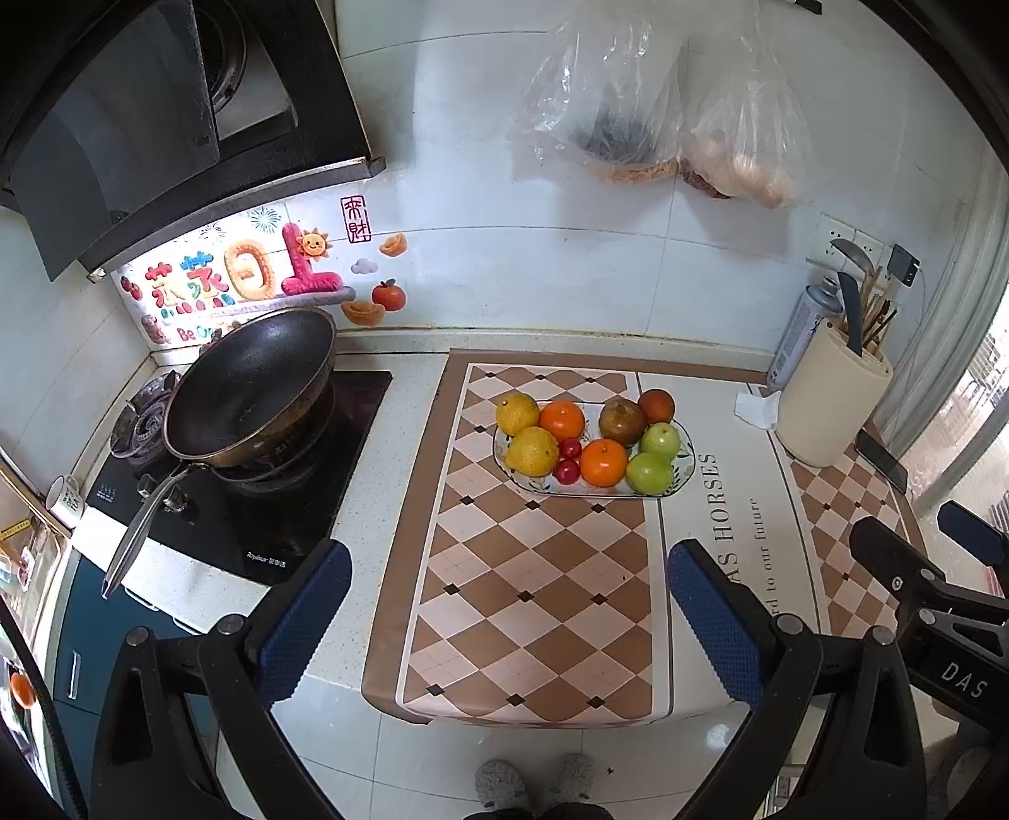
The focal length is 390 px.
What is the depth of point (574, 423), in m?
0.507
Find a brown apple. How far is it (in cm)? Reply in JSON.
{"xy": [622, 419], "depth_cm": 49.4}
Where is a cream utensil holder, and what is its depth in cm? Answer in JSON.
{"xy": [835, 388], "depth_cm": 40.5}
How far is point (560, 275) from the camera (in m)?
0.573
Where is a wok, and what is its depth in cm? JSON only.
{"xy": [239, 400], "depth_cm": 53.3}
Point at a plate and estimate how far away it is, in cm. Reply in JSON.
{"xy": [685, 462], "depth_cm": 49.3}
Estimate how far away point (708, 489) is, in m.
0.487
